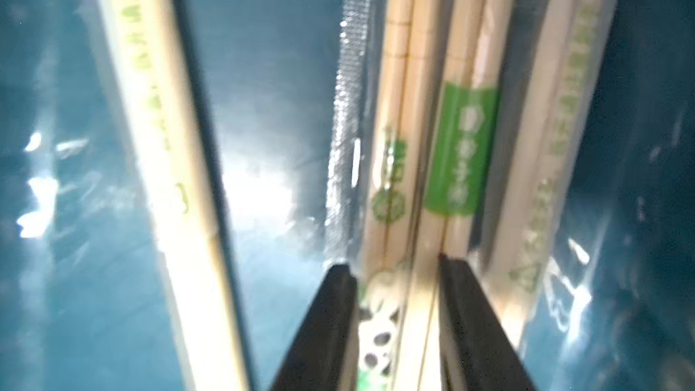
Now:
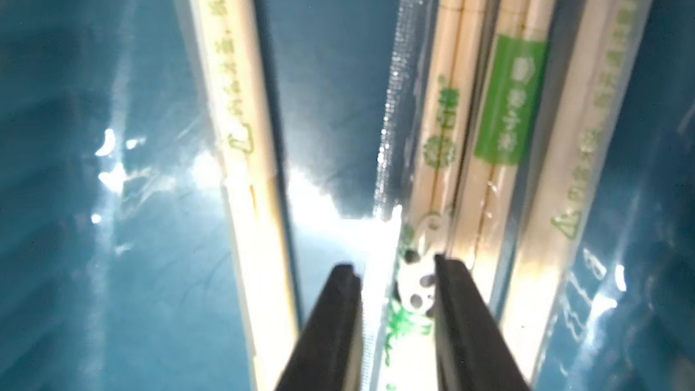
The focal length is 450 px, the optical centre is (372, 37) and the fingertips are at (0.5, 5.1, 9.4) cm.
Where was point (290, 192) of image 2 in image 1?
[233, 247]
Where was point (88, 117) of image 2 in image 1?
[8, 178]
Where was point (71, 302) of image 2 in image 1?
[1, 374]
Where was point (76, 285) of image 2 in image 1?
[5, 357]
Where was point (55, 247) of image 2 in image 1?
out of view
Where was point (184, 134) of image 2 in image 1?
[116, 190]
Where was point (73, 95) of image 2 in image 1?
out of view
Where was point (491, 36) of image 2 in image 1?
[439, 83]
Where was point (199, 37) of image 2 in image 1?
[123, 94]
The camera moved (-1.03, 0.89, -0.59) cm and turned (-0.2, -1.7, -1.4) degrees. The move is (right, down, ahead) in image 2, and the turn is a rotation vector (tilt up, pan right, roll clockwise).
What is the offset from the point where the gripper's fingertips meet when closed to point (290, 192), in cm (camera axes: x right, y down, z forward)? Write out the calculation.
Same point in image 1: (233, 247)
Lens distortion: small
Without the rotation = (233, 247) rotated by (0.2, 1.7, 1.4) degrees = (243, 240)
Parallax in y = 240 − 192 = 48 px
Pixels from centre = 240 − 37 = 203 px
Depth = (focal length × move down − pixels from centre × move ahead) ÷ parallax = (450 × 0.89 − 203 × (-0.59)) ÷ 48 = (400.5 − (-119.77)) ÷ 48 = 520.27 ÷ 48 = 10.8 cm
Right of the camera ≈ -2.0 cm
Down from the camera ≈ 3.5 cm
From the fingertips = (right, down, depth) − fingertips = (-2.0, 3.5, 10.8) − (0.5, 5.1, 9.4) = (-2.5, -1.6, 1.4) cm
Between the fingers? no
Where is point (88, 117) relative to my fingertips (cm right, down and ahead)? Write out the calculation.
Same point in image 1: (8, 178)
Lens distortion: small
Without the rotation = (8, 178) rotated by (0.2, 1.7, 1.4) degrees = (27, 164)
Parallax in x = 27 − 88 = -61 px
Pixels from centre = 27 − 372 = -345 px
Depth = (focal length × move right − pixels from centre × move ahead) ÷ parallax = (450 × (-1.03) − (-345) × (-0.59)) ÷ (-61) = (-463.5 − 203.55) ÷ (-61) = -667.05 ÷ (-61) = 10.9 cm
Right of the camera ≈ -6.9 cm
Down from the camera ≈ 1.8 cm
From the fingertips = (right, down, depth) − fingertips = (-6.9, 1.8, 10.9) − (0.5, 5.1, 9.4) = (-7.4, -3.3, 1.5) cm
Between the fingers? no
